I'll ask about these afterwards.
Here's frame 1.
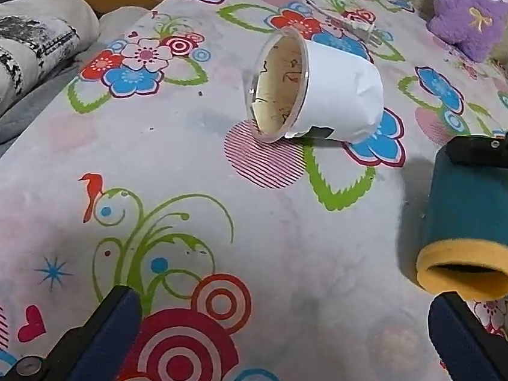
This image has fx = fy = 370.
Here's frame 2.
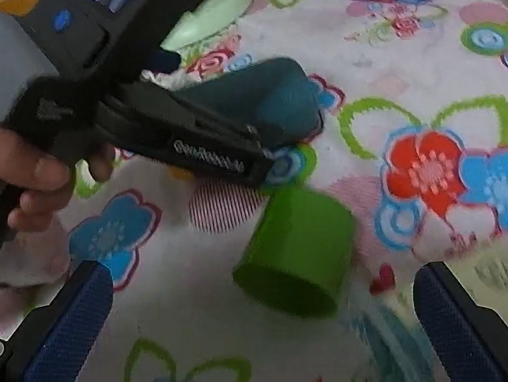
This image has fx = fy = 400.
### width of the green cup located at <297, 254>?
Approx. 48mm.

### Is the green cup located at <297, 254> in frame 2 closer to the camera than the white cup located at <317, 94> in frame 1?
Yes.

